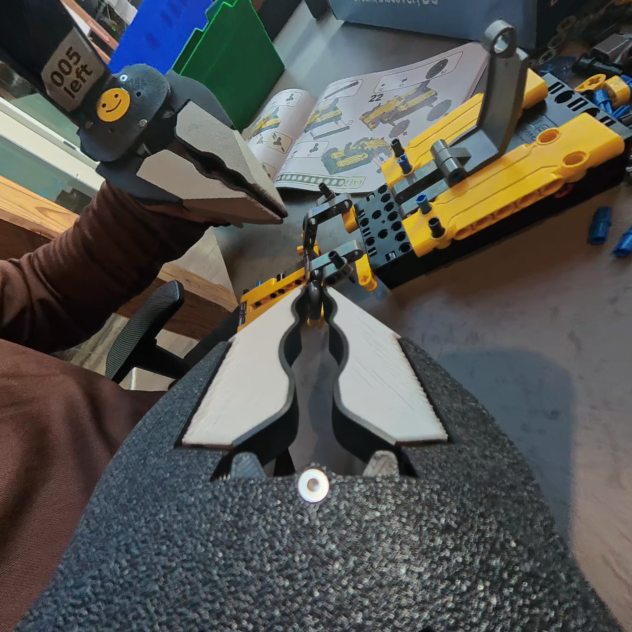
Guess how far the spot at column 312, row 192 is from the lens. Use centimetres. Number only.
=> 25.1
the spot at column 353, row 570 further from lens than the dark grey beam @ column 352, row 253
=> no
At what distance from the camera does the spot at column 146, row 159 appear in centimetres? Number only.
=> 17.5
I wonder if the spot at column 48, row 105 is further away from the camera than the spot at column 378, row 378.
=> yes
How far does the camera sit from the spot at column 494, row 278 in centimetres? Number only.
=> 12.8
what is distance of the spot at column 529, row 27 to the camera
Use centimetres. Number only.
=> 14.9
